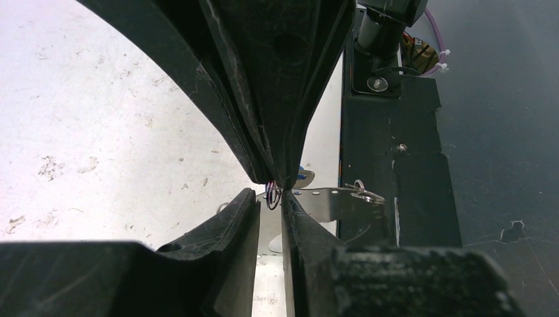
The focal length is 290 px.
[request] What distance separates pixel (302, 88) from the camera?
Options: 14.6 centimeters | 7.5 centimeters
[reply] 7.5 centimeters
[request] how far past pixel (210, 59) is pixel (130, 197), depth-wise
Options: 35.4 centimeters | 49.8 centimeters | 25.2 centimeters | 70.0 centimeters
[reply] 25.2 centimeters
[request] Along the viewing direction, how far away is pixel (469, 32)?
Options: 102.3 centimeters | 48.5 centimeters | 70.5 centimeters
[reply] 48.5 centimeters
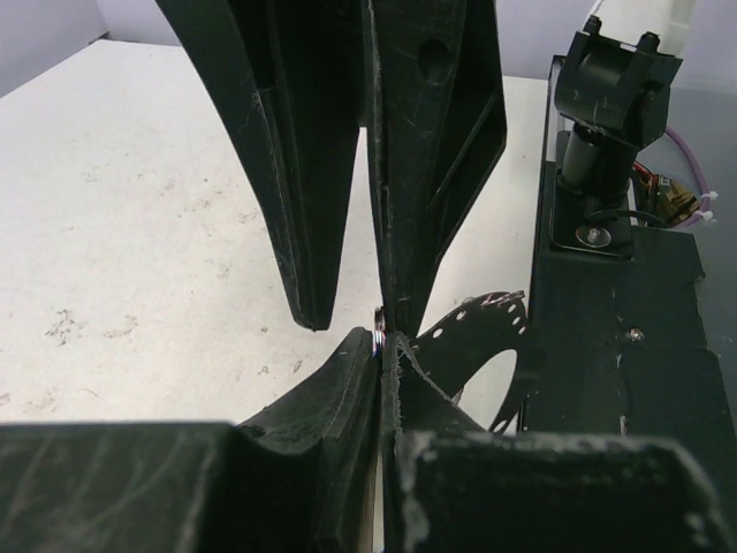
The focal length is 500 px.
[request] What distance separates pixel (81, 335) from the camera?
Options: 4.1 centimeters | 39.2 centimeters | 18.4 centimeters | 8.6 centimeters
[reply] 39.2 centimeters
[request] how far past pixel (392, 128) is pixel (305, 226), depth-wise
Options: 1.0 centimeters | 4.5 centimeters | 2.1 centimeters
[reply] 2.1 centimeters
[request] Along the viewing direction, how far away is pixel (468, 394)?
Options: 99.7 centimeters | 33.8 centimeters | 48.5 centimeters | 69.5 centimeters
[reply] 33.8 centimeters
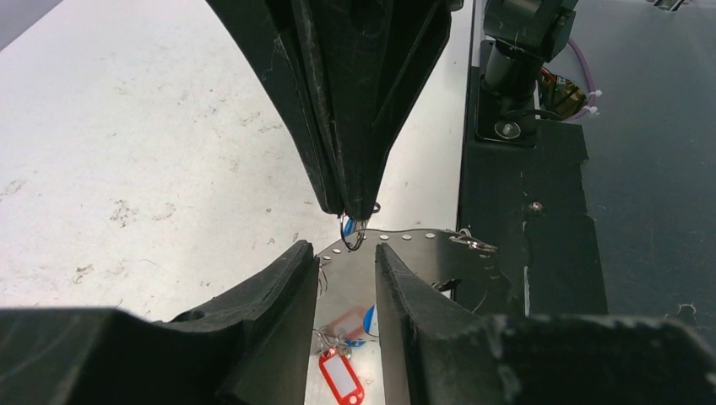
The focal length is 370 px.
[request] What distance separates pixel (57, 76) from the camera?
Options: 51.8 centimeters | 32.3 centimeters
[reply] 51.8 centimeters
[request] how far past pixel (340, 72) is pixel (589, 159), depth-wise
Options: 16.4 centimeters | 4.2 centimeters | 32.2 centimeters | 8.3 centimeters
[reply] 32.2 centimeters
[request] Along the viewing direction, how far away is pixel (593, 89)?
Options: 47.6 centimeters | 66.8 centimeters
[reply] 47.6 centimeters
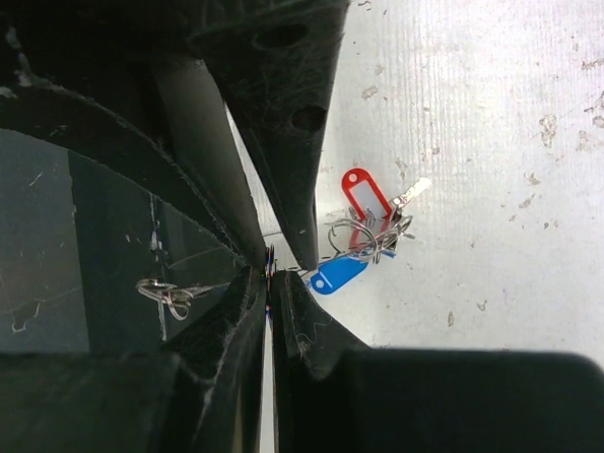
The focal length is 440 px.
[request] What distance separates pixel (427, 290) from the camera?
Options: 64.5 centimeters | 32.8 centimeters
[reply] 32.8 centimeters
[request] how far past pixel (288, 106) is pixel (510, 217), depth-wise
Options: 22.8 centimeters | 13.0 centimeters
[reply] 22.8 centimeters
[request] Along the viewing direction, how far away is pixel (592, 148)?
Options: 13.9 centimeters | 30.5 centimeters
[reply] 30.5 centimeters
